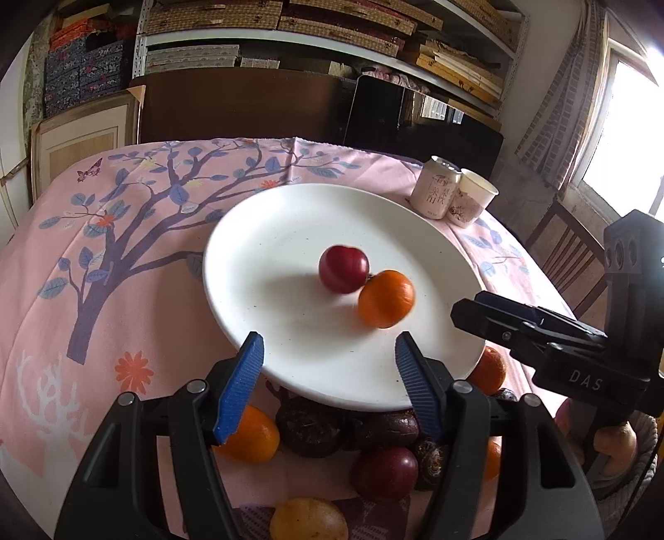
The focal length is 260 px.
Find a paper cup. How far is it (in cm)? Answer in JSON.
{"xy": [473, 195], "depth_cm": 34.0}
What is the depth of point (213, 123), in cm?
81.2
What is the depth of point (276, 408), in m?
0.145
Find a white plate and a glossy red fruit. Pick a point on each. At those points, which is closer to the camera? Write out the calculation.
White plate: at (264, 252), depth ~ 22.8 cm
Glossy red fruit: at (342, 265), depth ~ 18.7 cm
Compare the depths: 18.7 < 22.8
Answer: glossy red fruit
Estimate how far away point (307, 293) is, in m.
0.210
